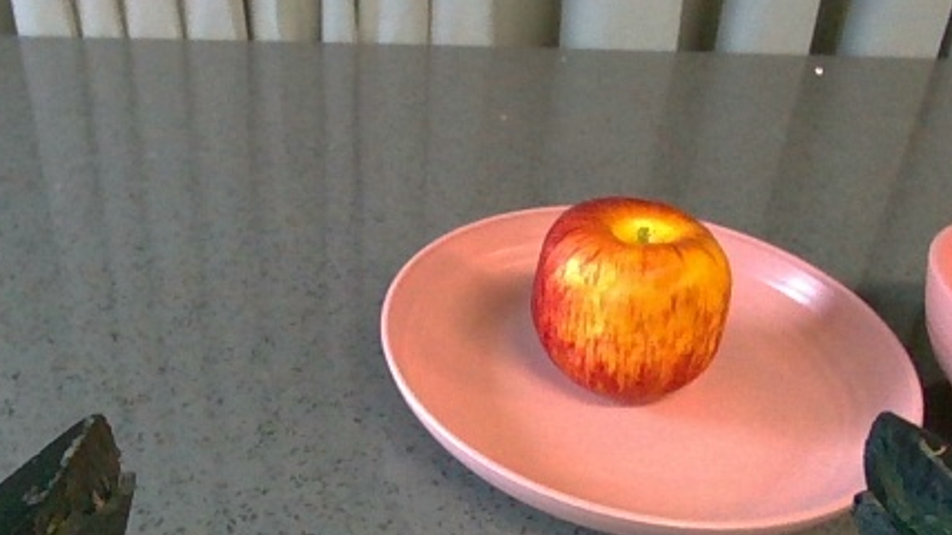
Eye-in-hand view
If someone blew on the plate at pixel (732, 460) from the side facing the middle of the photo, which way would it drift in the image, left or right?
right
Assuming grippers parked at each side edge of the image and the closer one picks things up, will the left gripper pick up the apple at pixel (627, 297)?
no
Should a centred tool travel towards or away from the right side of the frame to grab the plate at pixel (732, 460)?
towards
